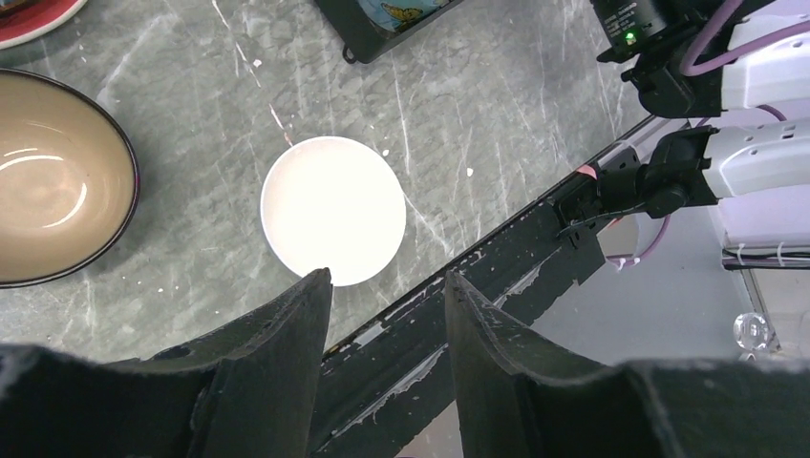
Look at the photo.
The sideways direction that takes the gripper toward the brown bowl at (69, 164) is left.
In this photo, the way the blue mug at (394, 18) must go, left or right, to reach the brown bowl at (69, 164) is left.
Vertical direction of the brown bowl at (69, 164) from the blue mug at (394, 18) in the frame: down
